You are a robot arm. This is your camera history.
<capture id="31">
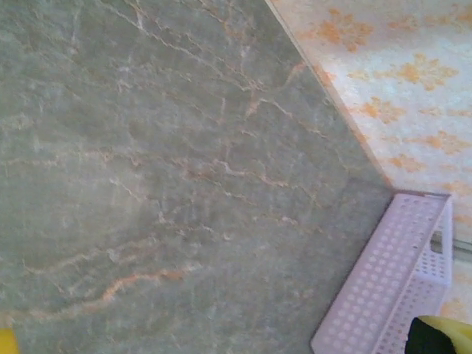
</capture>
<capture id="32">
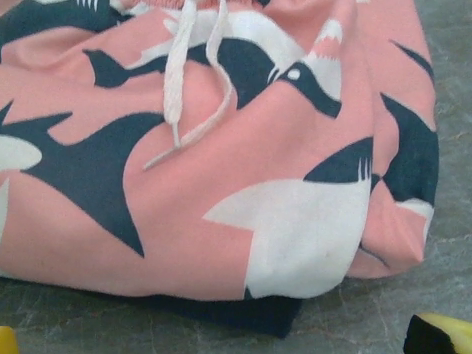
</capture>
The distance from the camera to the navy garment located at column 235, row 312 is 15.8cm.
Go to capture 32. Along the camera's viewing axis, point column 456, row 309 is 16.2cm out.
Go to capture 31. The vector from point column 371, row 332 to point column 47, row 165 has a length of 47.0cm.
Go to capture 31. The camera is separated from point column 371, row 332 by 52.8cm.
